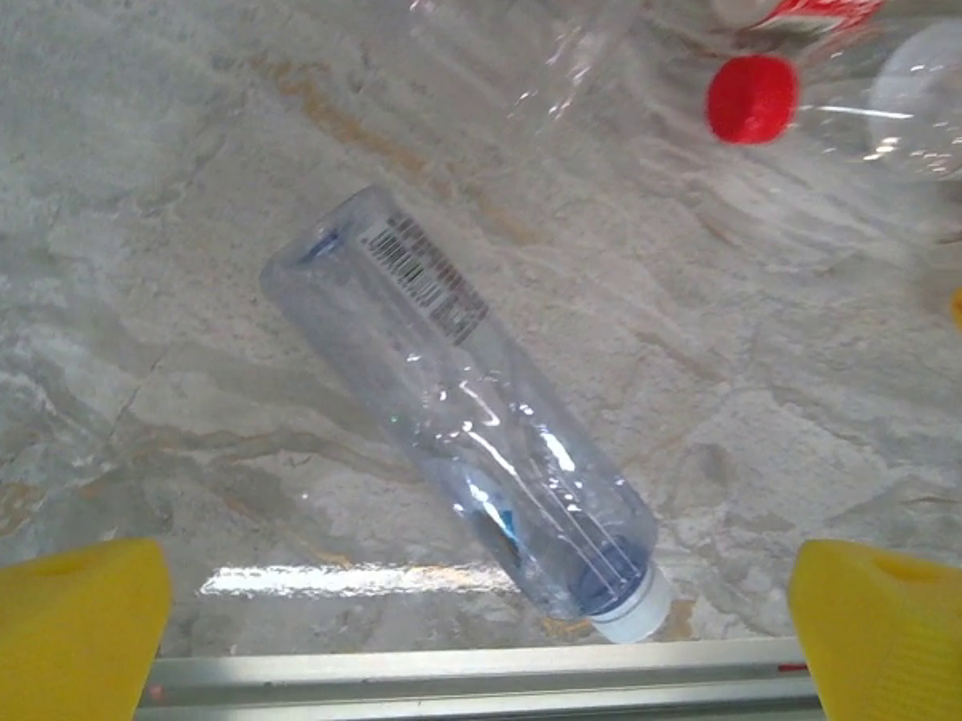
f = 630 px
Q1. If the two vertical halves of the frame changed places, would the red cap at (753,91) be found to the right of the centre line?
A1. no

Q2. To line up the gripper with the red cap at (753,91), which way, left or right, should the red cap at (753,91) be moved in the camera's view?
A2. left

